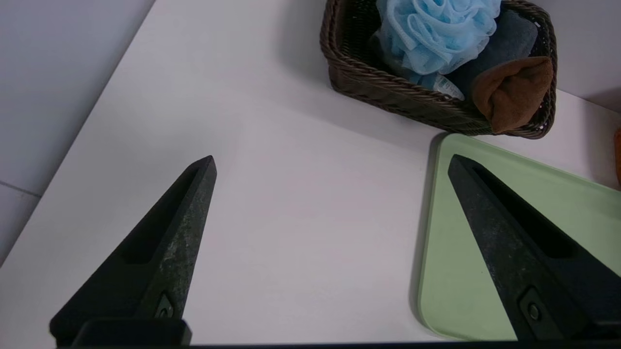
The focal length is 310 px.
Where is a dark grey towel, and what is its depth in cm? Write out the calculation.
Position in the image: (512, 40)
Endpoints: (463, 92), (528, 20)
Span in pixels = sqrt((528 - 463)**2 + (92 - 20)**2) = 97 px
Actual span ~ 12.7 cm
Depth = focal length * actual span / span in pixels = 310 * 12.7 / 97 = 40.6 cm
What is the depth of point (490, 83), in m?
0.329
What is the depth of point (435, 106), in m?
0.364
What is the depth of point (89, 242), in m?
0.322
